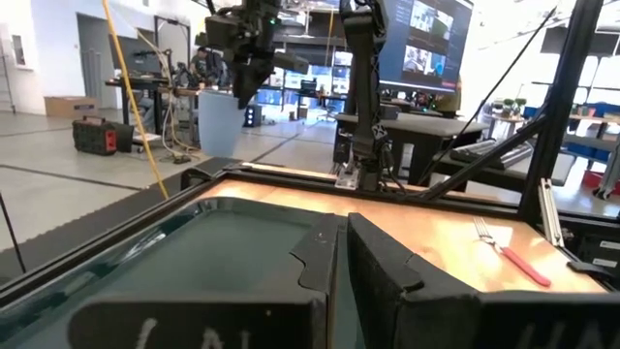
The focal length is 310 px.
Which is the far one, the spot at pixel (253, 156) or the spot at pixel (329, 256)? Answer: The spot at pixel (253, 156).
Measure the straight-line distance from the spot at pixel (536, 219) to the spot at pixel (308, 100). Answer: 4.94 metres.
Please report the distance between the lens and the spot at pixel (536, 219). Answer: 0.69 metres.
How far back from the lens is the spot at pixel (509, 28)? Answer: 4.26 metres.
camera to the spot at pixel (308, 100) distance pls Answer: 5.39 metres.
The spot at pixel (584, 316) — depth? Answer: 0.03 metres.
